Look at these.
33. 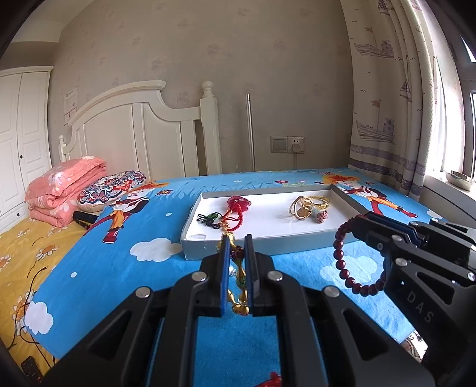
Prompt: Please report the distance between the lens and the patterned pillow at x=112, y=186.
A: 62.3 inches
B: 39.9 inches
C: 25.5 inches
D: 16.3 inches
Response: C

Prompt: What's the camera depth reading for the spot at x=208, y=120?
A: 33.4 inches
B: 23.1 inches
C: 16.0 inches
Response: A

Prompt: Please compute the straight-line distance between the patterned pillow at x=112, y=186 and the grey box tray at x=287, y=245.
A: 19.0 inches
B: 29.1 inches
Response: B

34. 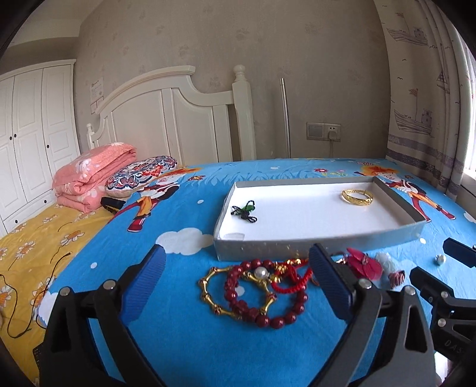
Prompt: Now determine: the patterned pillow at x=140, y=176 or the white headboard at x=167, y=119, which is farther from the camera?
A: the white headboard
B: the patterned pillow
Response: A

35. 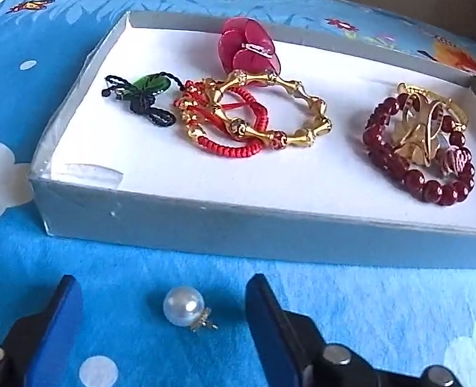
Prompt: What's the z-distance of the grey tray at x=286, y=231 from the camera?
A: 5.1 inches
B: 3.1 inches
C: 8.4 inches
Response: A

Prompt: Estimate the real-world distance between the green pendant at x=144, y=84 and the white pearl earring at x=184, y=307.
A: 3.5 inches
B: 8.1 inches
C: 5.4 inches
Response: C

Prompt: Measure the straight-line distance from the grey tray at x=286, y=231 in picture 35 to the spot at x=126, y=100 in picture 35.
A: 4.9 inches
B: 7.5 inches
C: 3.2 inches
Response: A

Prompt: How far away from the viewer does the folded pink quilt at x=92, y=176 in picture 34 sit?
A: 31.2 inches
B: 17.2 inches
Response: A

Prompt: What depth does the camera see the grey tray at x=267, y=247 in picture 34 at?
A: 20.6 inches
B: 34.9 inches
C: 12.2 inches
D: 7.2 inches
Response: D

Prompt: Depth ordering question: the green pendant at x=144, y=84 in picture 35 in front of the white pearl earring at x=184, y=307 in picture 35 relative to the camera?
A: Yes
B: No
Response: B

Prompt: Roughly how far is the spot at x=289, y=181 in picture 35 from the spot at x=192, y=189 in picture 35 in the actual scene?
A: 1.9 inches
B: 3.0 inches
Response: A

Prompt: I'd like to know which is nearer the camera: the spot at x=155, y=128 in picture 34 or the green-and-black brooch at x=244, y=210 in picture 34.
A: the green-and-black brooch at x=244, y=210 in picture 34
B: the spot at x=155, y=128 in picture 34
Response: A

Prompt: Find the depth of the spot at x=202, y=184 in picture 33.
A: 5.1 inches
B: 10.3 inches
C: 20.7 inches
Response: C

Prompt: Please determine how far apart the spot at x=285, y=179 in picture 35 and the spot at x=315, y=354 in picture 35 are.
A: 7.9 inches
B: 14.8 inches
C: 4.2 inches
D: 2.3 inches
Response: C

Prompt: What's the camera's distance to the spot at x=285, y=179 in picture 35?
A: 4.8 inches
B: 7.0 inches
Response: B

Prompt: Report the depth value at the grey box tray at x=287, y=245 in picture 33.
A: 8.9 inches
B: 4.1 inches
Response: A

